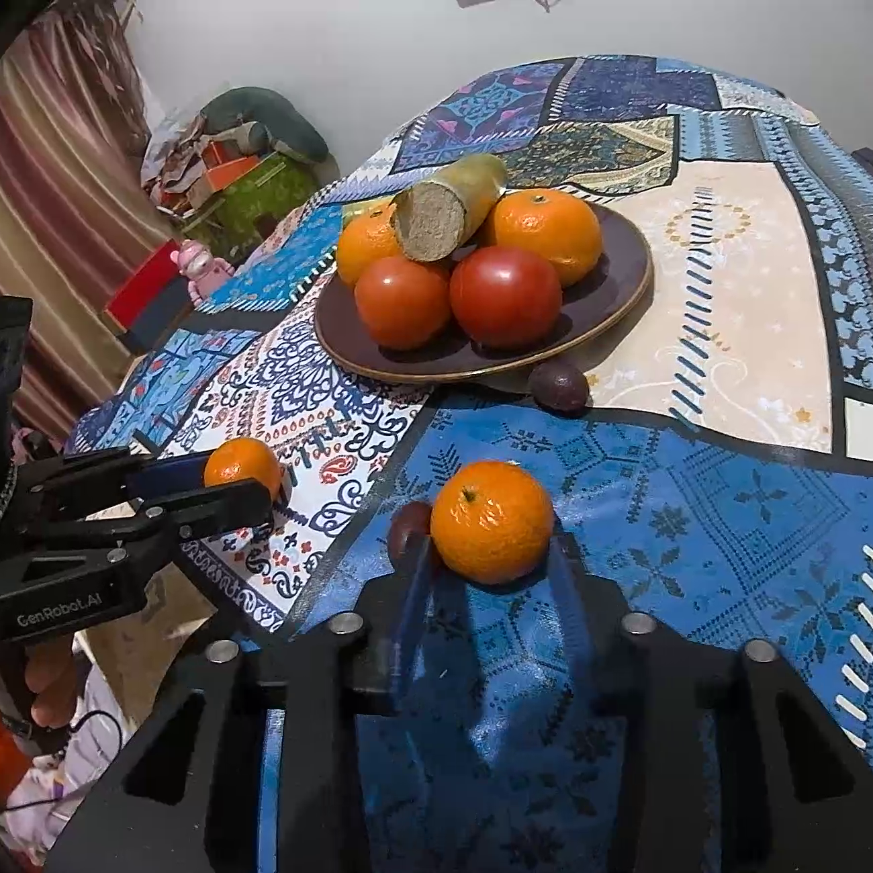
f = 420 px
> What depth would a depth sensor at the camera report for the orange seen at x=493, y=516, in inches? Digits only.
4.2
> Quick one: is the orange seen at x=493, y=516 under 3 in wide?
yes
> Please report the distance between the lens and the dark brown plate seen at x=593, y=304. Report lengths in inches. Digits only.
7.2
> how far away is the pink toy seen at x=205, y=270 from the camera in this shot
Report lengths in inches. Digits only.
30.8
